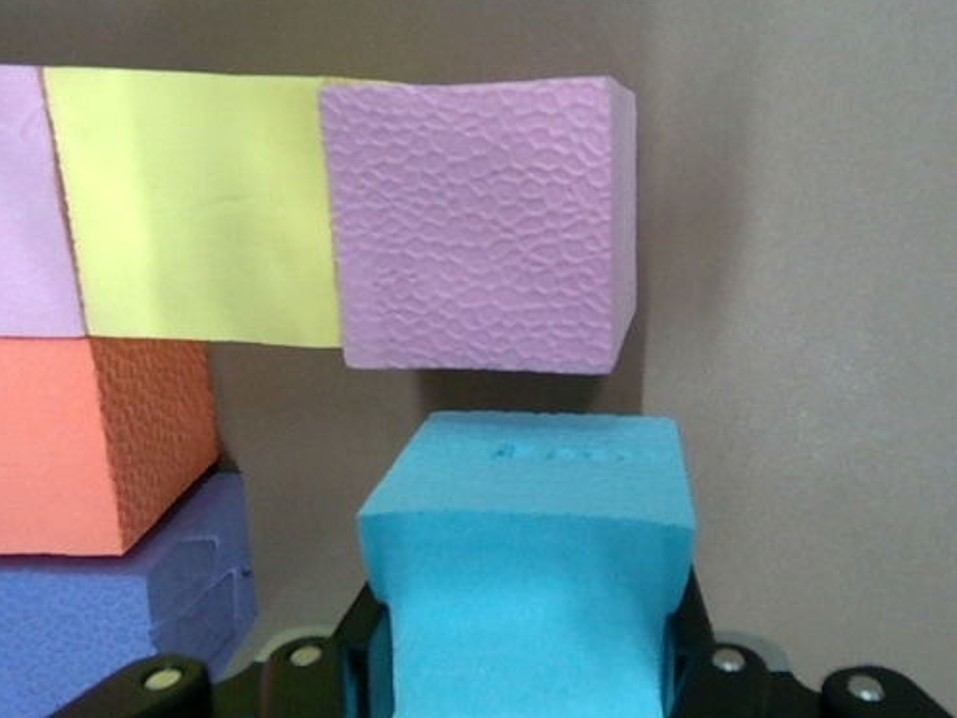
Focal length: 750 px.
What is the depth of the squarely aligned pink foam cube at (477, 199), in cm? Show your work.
Real size ≈ 5.7 cm
Edges: (477, 85), (477, 368)
Apparent size = 368 − 85 = 283 px
Depth = focal length × real size / apparent size = 750 × 5.7 / 283 = 15.1 cm
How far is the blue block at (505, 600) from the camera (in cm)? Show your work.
Real size ≈ 5.3 cm
Edges: (384, 600), (678, 600)
Apparent size = 678 − 384 = 294 px
Depth = focal length × real size / apparent size = 750 × 5.3 / 294 = 13.5 cm
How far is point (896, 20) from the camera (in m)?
0.187
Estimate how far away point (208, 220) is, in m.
0.160
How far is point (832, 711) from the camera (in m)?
0.104
